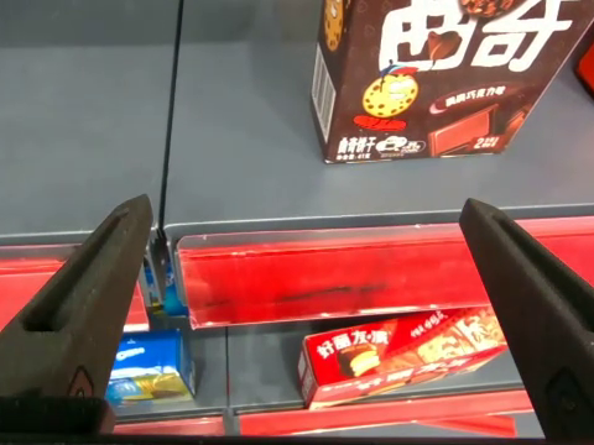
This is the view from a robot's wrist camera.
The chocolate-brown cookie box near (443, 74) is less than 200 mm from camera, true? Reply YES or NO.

YES

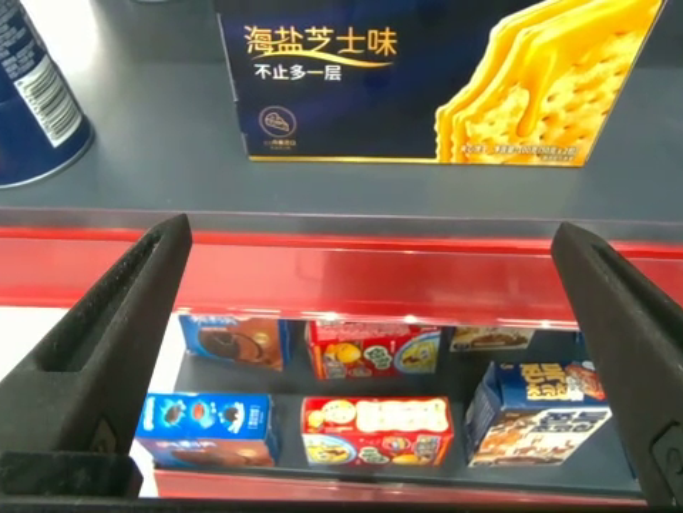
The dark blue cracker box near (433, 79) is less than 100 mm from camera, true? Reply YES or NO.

NO

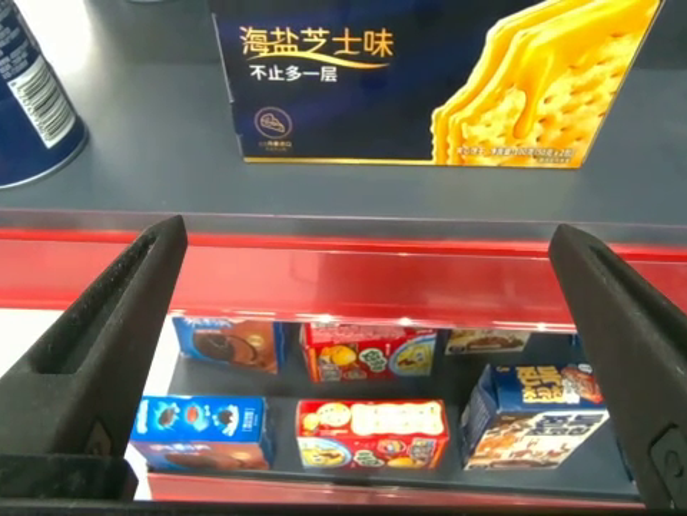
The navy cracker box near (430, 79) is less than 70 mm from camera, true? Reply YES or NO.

NO

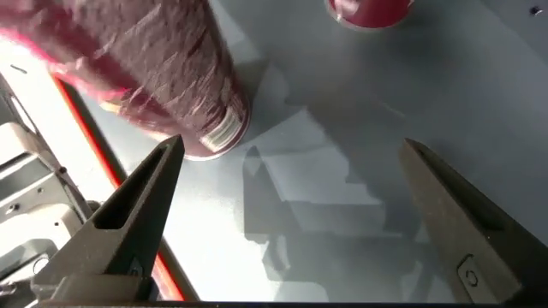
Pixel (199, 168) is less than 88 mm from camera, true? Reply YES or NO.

NO

